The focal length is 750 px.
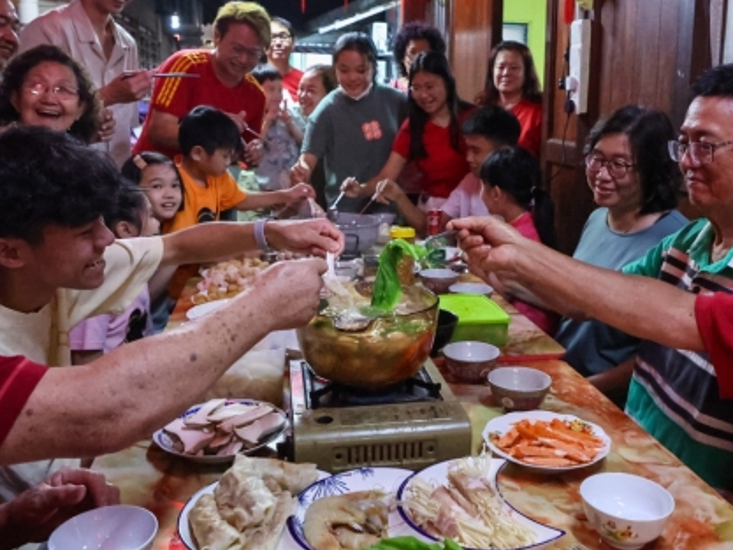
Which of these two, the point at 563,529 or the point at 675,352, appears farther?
the point at 675,352

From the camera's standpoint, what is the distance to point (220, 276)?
11.6ft

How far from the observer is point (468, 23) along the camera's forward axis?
29.7 ft

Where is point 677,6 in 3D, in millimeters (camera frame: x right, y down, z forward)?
(1831, -1578, 4207)

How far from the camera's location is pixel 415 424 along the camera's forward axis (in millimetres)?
1779

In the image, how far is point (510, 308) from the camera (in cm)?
343

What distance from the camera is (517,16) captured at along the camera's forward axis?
42.8ft

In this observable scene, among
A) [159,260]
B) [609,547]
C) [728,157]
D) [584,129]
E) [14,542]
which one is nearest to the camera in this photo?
[609,547]

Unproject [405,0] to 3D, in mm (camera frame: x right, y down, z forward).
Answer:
(726, -4837, 13024)

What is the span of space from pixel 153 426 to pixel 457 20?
8.92 m

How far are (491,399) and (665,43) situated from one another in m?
3.15

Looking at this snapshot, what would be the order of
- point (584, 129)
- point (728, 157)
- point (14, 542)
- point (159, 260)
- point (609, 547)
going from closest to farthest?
point (609, 547) → point (14, 542) → point (728, 157) → point (159, 260) → point (584, 129)

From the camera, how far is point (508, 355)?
2615 millimetres

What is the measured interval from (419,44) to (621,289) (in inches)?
170

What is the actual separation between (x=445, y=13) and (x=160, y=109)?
619 centimetres

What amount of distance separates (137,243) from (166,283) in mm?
1236

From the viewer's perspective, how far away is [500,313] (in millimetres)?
2503

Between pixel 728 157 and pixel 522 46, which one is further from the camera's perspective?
pixel 522 46

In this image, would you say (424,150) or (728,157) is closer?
(728,157)

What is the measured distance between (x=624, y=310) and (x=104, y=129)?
300cm

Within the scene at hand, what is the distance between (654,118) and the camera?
328 cm

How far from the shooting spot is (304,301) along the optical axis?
5.91 ft

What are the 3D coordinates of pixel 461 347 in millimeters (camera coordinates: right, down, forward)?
(323, 234, 2464)
